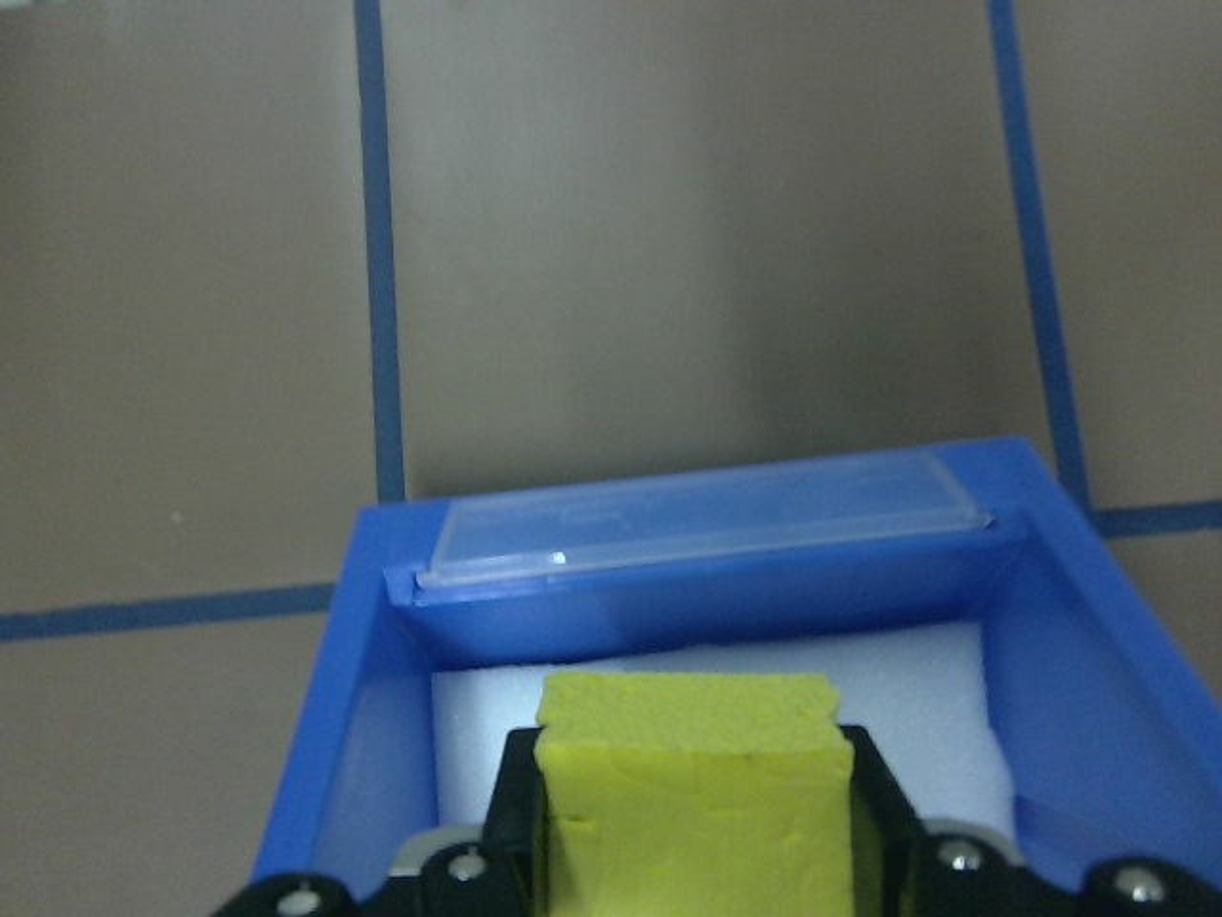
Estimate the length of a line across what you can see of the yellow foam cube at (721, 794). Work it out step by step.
True size ≈ 4.5 cm
Edge pixels: (548, 794), (848, 794)
Apparent size = 848 - 548 = 300 px
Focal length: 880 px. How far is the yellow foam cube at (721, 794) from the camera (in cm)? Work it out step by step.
Distance = focal length · true size / apparent size = 880 · 4.5 / 300 = 13.2 cm
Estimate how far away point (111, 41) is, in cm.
34.2
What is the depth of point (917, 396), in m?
0.309
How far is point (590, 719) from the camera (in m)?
0.142
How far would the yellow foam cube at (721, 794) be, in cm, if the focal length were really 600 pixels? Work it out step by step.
Distance = focal length · true size / apparent size = 600 · 4.5 / 300 = 9.0 cm
